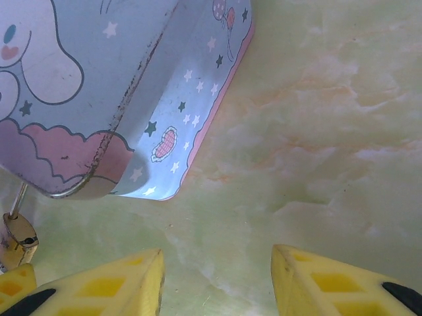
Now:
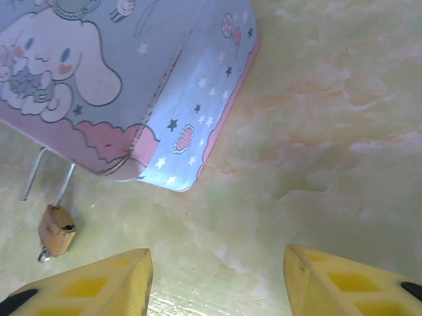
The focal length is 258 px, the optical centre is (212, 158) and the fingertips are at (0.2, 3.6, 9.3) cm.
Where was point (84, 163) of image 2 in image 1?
[34, 180]
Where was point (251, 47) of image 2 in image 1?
[245, 33]
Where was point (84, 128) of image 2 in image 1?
[34, 132]
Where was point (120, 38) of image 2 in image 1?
[81, 14]
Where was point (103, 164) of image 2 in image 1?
[58, 183]
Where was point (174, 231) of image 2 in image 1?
[155, 245]
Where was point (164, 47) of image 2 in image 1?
[138, 28]
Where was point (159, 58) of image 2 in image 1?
[132, 43]
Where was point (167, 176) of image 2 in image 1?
[144, 188]
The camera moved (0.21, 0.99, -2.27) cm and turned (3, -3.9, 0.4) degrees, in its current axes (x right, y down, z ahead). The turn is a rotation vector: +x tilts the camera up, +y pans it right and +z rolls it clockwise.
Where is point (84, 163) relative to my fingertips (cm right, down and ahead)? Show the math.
Match in image 1: (34, 180)
Lens distortion: small
Without the rotation = (34, 180) rotated by (-3, 3.9, -0.4) degrees = (58, 194)
Shift in y = 194 − 163 = 31 px
Pixels from centre = 194 − 158 = 36 px
Depth = (focal length × move down − pixels from centre × move ahead) / shift = (258 × 0.99 − 36 × (-2.27)) / 31 = (255.42 − (-81.72)) / 31 = 337.14 / 31 = 10.9 cm
Right of the camera = (x − centre x) × depth / focal length = (84 − 212) × 10.9 / 258 = -5.4 cm
Down from the camera = (y − centre y) × depth / focal length = (163 − 158) × 10.9 / 258 = 0.2 cm
Offset = (right, down, depth) − fingertips = (-5.4, 0.2, 10.9) − (0.2, 3.6, 9.3) = (-5.6, -3.4, 1.6) cm
If I closed now, would that point be between the fingertips? no
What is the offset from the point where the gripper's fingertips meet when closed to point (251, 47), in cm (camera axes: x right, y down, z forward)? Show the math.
Match in image 1: (245, 33)
Lens distortion: small
Without the rotation = (245, 33) rotated by (-3, 3.9, -0.4) degrees = (261, 48)
Shift in x = 261 − 251 = 10 px
Pixels from centre = 261 − 212 = 49 px
Depth = (focal length × move right − pixels from centre × move ahead) / shift = (258 × 0.21 − 49 × (-2.27)) / 10 = (54.18 − (-111.23)) / 10 = 165.41 / 10 = 16.5 cm
Right of the camera = (x − centre x) × depth / focal length = (251 − 212) × 16.5 / 258 = 2.5 cm
Down from the camera = (y − centre y) × depth / focal length = (47 − 158) × 16.5 / 258 = -7.1 cm
Offset = (right, down, depth) − fingertips = (2.5, -7.1, 16.5) − (0.2, 3.6, 9.3) = (2.3, -10.7, 7.2) cm
If I closed now, would that point be between the fingertips? no
